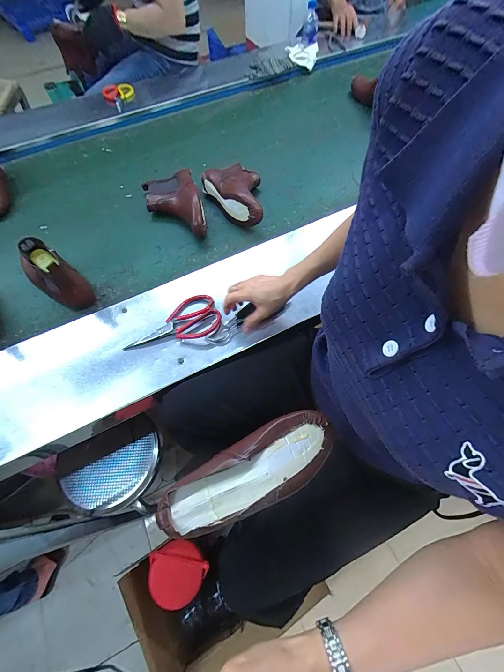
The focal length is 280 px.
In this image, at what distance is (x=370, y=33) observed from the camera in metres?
1.17

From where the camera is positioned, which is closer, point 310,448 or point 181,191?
point 310,448

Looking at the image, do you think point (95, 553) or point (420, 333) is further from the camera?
point (95, 553)

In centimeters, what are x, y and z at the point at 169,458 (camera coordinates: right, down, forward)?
(-34.1, 50.6, 114.0)

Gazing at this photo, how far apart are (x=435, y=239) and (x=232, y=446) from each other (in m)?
0.32

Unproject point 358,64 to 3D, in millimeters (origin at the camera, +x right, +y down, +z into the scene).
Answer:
(390, -991, 1006)

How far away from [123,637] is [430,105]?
147.2 cm

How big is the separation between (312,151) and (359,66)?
18.19 inches

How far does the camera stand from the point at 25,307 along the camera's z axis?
63.8 centimetres

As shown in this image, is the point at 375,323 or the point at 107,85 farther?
the point at 107,85

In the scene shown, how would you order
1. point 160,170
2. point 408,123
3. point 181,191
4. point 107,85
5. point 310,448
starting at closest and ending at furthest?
point 408,123, point 310,448, point 181,191, point 160,170, point 107,85

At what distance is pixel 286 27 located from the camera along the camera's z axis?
1474 mm

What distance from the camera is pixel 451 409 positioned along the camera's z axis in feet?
0.61

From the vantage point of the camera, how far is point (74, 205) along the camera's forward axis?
31.16 inches

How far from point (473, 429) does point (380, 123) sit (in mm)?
228

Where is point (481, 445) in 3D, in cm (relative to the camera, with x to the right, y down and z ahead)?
(14.6, 7.0, 17.5)

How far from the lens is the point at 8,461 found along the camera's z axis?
471 millimetres

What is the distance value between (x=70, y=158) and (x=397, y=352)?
1083 mm

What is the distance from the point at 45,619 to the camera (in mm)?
939

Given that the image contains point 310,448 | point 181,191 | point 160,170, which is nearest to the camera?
point 310,448

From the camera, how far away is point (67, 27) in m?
0.91

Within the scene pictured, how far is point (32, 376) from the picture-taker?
1.780 ft

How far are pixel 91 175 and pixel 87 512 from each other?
0.95 m
